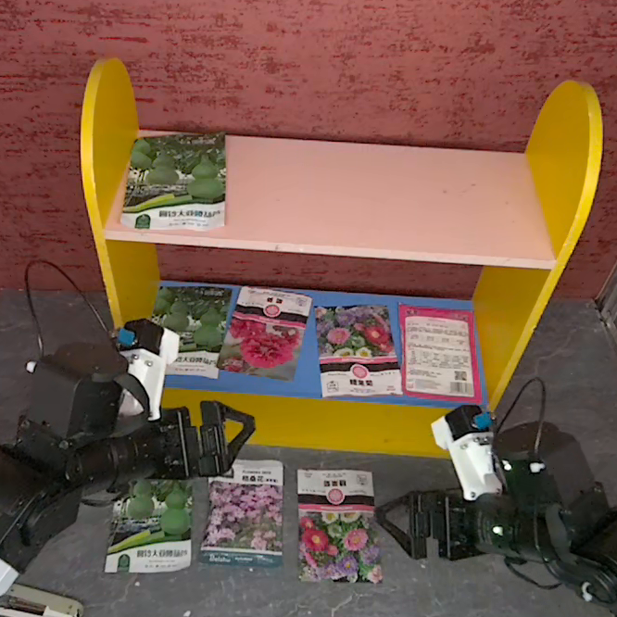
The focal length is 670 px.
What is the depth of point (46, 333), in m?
1.191
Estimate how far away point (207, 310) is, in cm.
101.2
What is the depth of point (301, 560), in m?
0.919
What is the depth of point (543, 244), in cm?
73.7
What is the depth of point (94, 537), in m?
0.935
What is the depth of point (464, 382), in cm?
93.6
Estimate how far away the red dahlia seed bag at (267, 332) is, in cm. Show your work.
Edges: (231, 325), (303, 340)
Real size ≈ 10.9 cm
Size in the image = √((303 − 231)² + (340 − 325)²) = 74 px
Distance = focal length × real size ÷ size in the image = 670 × 10.9 ÷ 74 = 98.7 cm
